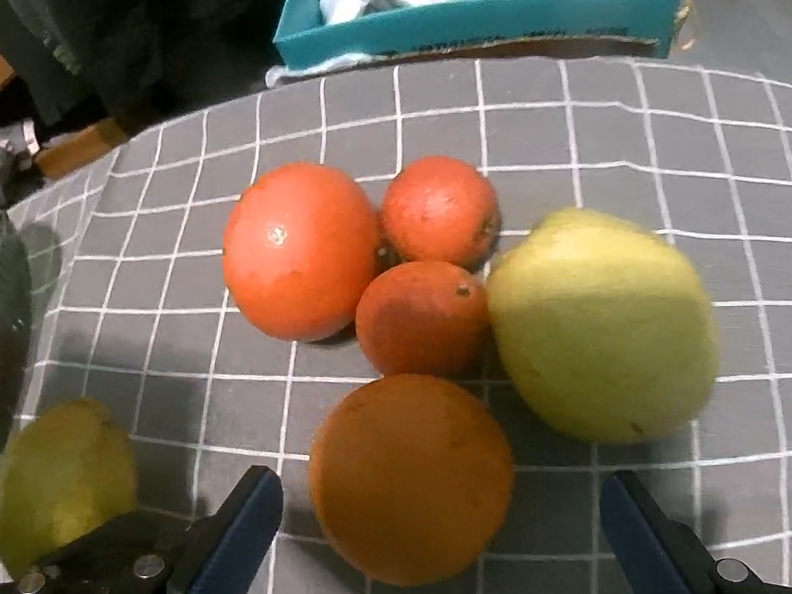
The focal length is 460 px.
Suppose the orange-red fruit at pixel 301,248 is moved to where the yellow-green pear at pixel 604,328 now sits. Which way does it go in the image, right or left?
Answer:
Right.
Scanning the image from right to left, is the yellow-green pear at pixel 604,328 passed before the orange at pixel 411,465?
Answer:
Yes.
